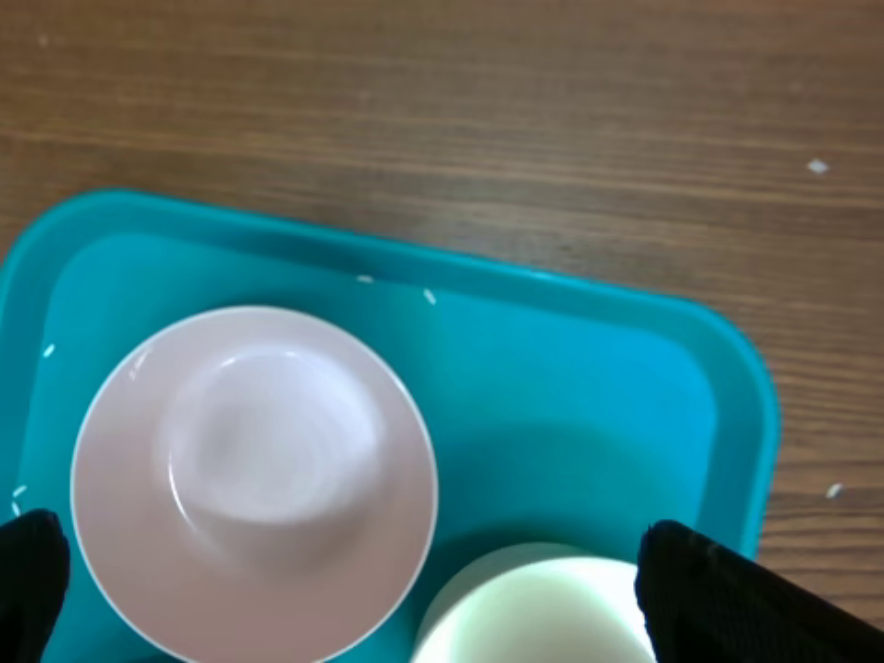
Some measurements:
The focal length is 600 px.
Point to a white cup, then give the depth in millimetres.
[538, 608], 192 mm
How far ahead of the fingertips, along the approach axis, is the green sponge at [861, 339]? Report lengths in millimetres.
Can't see any green sponge.
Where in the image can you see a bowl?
[255, 481]
